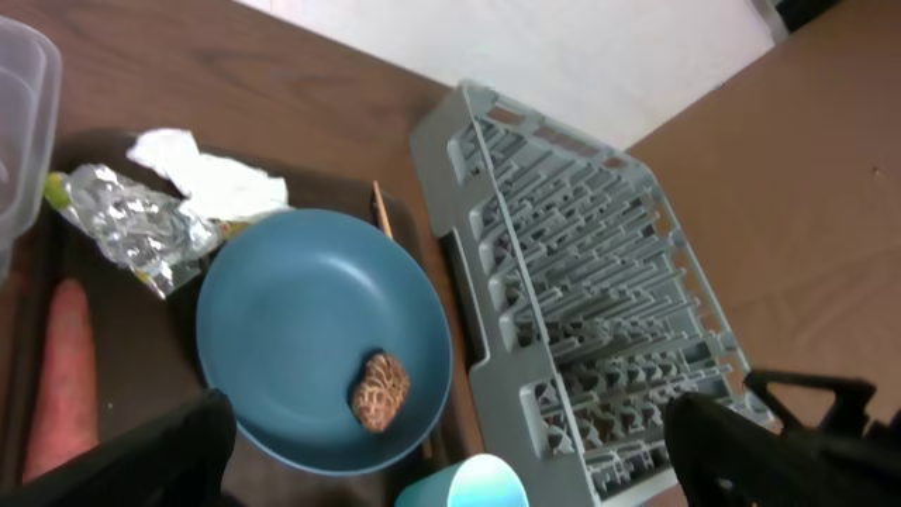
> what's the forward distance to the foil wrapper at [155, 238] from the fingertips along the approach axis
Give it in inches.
8.3 in along the approach axis.
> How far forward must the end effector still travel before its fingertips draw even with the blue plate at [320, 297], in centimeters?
Looks like 26.1 cm.
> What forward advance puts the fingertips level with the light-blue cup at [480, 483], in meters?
That'd be 0.158 m.
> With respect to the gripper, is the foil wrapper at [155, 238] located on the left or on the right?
The answer is left.
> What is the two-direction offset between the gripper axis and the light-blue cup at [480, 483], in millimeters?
It's 20 mm to the right and 229 mm down in the gripper's frame.
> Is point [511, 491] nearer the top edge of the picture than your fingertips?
No.
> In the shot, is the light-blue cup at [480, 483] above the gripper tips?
No.
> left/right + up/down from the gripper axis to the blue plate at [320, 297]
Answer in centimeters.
Aligning the claw with the blue plate at [320, 297] in the gripper's own frame takes 11.3 cm to the left and 13.2 cm down.
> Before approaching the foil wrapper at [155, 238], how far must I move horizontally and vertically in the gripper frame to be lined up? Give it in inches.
In the gripper frame, pointing the fingers straight at the foil wrapper at [155, 238] calls for a shift of 8.0 in to the left and 2.2 in down.
